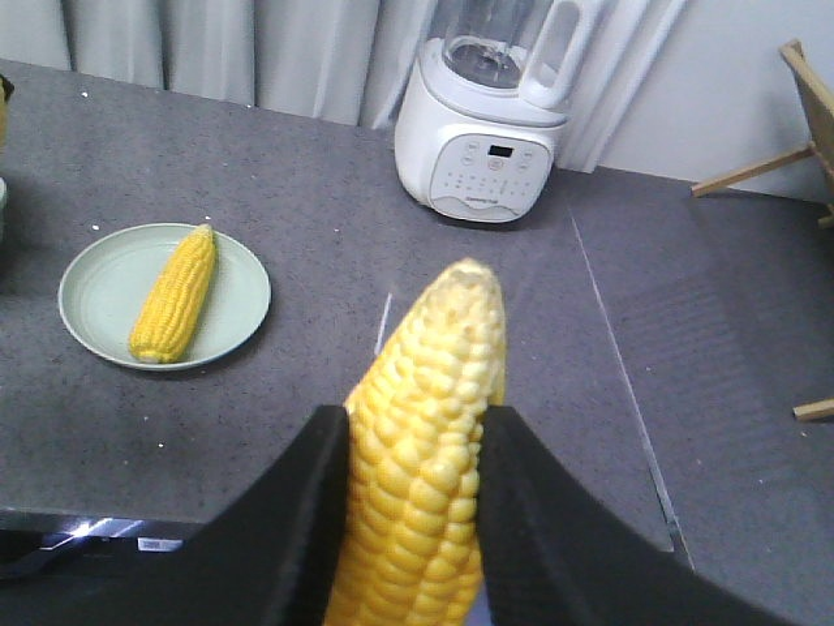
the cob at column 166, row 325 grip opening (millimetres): 47
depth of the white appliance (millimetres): 768
